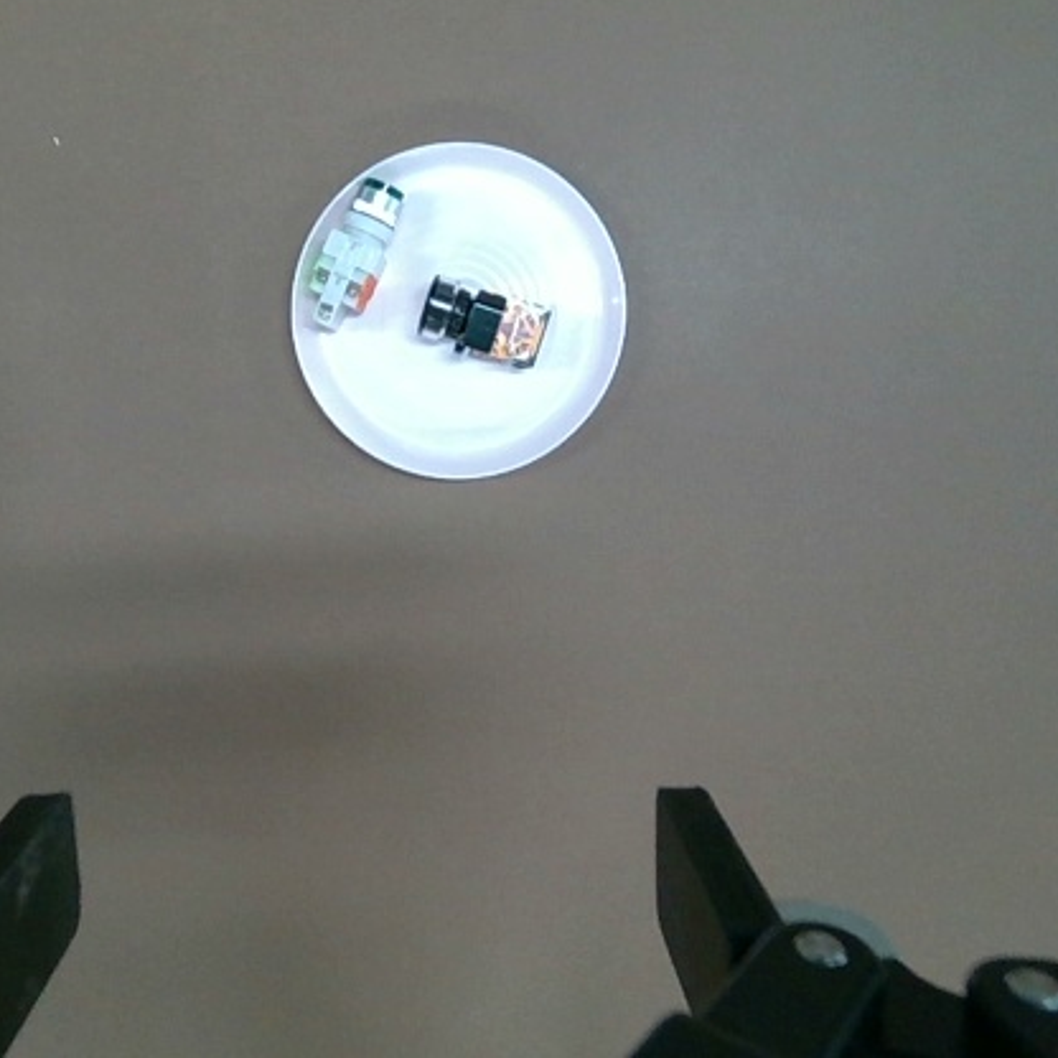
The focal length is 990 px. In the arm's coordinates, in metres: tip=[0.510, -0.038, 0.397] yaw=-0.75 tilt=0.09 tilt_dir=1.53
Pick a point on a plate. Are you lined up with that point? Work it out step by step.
Plate: at (494, 219)
Where the gripper would land: (447, 522)
Offset right in the image ≈ 0.028 m
Offset up in the image ≈ 0.170 m
Image right, in the arm's axes = (cos(yaw), sin(yaw)) = (cos(-0.75), sin(-0.75)) = (0.732, -0.682)
Image up, in the arm's axes = (-sin(yaw), cos(yaw)) = (0.682, 0.732)
Move = offset right · image right + offset up · image up = 0.028 · (0.732, -0.682) + 0.170 · (0.682, 0.732) = (0.136, 0.105) m
Goal = tip + move = (0.510, -0.038) + (0.136, 0.105) = (0.646, 0.067) m
Length of the move = √(0.136² + 0.105²) = 0.172 m
Lined up (within 0.02 m)? 0.172 ≥ 0.02, so no
